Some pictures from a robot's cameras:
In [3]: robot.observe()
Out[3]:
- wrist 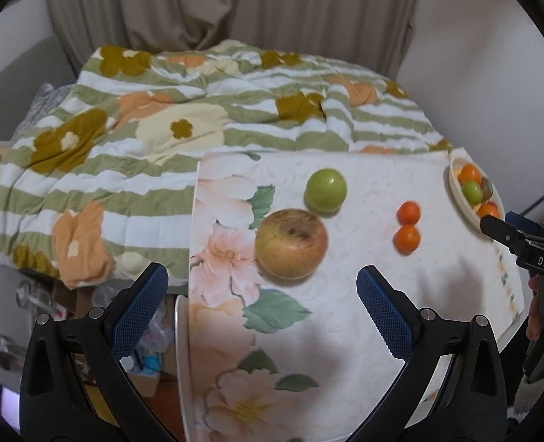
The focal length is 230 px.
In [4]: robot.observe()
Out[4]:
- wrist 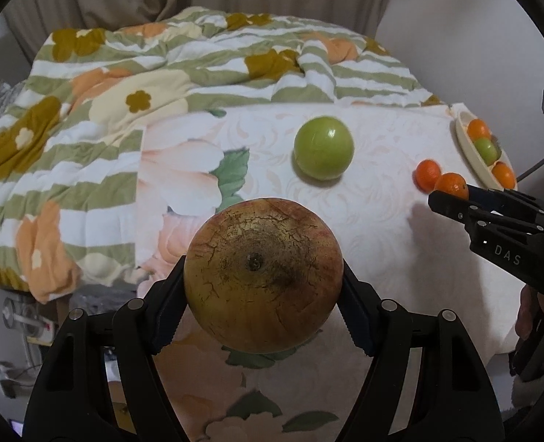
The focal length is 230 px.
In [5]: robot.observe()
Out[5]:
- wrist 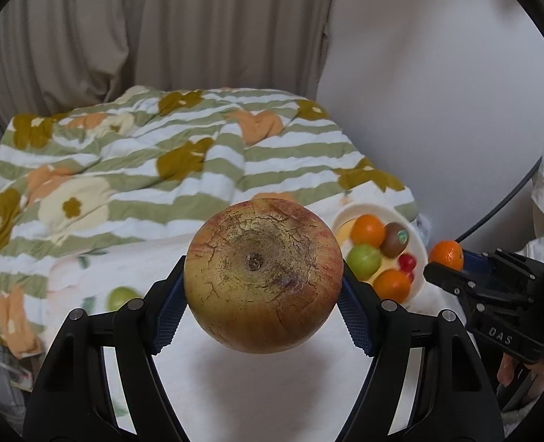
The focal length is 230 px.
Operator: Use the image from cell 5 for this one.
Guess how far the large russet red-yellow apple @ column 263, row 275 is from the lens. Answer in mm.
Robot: 75
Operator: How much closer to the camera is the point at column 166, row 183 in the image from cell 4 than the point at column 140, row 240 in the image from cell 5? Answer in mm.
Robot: 293
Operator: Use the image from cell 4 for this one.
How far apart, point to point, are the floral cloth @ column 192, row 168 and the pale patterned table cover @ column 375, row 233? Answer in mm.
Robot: 173
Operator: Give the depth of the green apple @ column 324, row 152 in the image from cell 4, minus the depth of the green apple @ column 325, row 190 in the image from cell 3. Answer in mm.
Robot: -91
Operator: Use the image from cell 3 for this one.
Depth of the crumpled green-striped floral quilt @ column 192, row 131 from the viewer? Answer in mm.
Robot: 576
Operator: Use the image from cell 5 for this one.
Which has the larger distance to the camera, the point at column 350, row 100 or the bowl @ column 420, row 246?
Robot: point at column 350, row 100
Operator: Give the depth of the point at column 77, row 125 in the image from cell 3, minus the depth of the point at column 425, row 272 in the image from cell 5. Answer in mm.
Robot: 337
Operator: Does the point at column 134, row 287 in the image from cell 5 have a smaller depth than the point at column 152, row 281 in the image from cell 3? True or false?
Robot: False.
